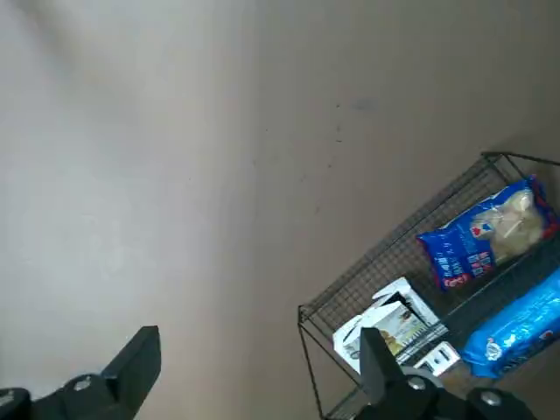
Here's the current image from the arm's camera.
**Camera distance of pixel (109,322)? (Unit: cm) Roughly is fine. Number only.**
62

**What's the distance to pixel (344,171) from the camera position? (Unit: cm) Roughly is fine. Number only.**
55

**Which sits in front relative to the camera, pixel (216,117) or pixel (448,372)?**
pixel (448,372)

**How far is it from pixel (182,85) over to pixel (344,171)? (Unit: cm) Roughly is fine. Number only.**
30

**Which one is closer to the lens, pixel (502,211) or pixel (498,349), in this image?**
pixel (498,349)

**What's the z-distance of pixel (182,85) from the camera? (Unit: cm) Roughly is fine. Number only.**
55

